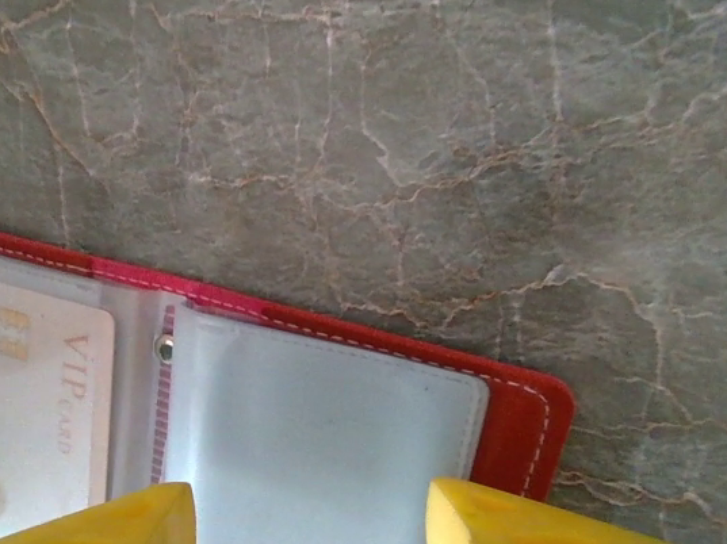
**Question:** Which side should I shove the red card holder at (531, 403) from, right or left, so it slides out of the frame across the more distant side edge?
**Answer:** right

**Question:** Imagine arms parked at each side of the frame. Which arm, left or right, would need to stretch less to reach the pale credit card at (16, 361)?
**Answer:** left

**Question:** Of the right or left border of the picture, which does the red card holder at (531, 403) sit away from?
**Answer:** left

